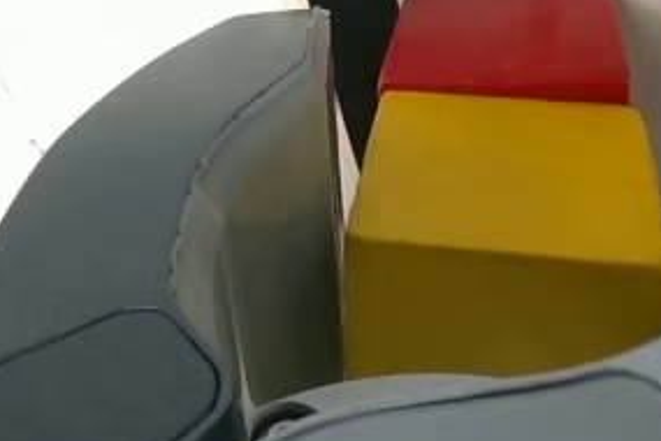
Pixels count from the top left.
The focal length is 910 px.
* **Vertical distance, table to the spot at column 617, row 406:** 5.0 inches
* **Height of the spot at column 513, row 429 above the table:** 5.1 inches
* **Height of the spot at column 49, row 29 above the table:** 0.0 inches
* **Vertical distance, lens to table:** 6.7 inches
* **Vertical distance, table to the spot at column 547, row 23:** 0.8 inches
